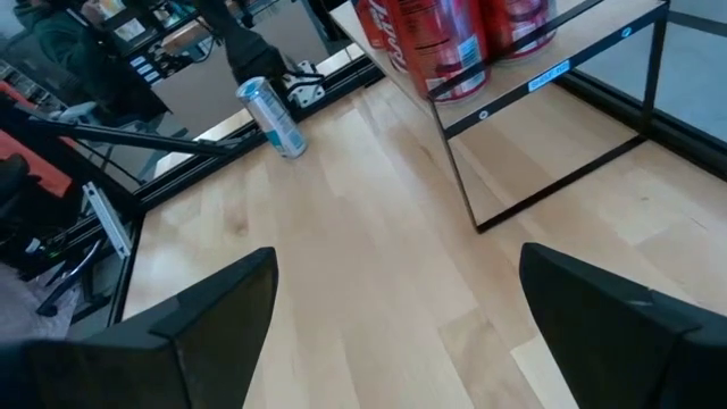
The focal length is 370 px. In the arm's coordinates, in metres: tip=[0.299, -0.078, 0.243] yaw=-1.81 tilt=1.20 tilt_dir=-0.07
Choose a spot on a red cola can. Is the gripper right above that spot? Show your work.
Red cola can: pixel (440, 23)
Where the gripper would land: below the picture
Offset right in the picture: about 0.042 m
Offset up in the picture: about 0.208 m
Picture right, in the arm's axes = (cos(yaw), sin(yaw)) = (cos(-1.81), sin(-1.81)) = (-0.237, -0.972)
Picture up, in the arm's axes = (-sin(yaw), cos(yaw)) = (0.972, -0.237)
Move = offset right * picture right + offset up * picture up = 0.042 * (-0.237, -0.972) + 0.208 * (0.972, -0.237) = (0.192, -0.090) m
Goal = tip + move = (0.299, -0.078) + (0.192, -0.090) = (0.491, -0.168) m
Distance to move = sqrt(0.192^2 + (-0.090)^2) = 0.212 m
Lined up (within 0.02 m)? 0.212 >= 0.02, so no
